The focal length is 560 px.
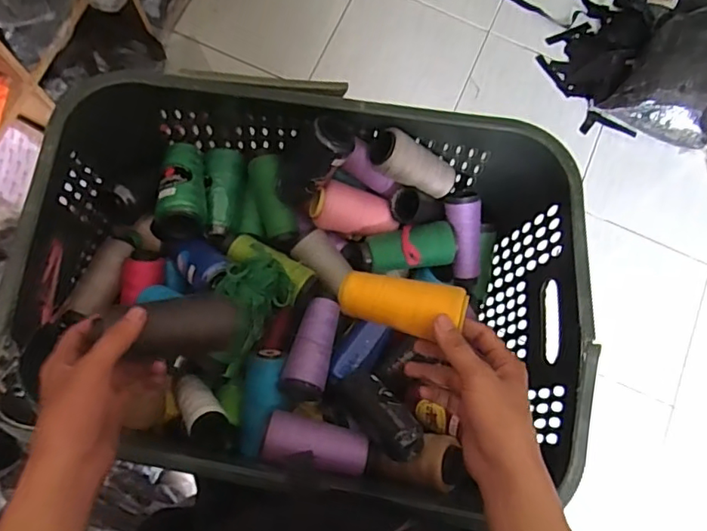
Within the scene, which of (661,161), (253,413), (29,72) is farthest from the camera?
(661,161)

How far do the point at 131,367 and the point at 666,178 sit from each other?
4.858ft

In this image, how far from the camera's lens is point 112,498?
119.2 centimetres

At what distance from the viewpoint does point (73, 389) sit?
40.1 centimetres

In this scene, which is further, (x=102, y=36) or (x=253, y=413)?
(x=102, y=36)

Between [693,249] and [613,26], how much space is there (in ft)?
2.112

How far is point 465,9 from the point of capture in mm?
1558

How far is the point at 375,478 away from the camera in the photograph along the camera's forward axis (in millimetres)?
569

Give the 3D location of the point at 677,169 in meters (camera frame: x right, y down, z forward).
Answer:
(0.873, -0.260, 1.479)

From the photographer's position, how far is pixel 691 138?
4.586ft

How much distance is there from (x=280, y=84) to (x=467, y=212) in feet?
0.864

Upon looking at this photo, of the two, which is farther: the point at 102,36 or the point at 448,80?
the point at 448,80

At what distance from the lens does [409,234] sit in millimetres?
659

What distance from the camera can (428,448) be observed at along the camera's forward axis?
55.4 centimetres

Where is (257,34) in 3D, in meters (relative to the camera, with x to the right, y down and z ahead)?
(-0.267, -0.642, 1.556)

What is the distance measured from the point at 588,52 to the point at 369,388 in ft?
4.213

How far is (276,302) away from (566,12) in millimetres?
1376

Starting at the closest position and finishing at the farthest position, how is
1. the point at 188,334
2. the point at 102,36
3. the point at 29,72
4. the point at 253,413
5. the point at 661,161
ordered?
1. the point at 188,334
2. the point at 253,413
3. the point at 29,72
4. the point at 102,36
5. the point at 661,161

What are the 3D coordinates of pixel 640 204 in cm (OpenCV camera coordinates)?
(78.3, -16.6, 149.7)

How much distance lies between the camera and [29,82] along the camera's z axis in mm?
1101

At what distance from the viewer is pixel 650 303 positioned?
141.6cm

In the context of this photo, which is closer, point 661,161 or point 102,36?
point 102,36

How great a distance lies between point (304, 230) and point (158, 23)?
1.052 meters
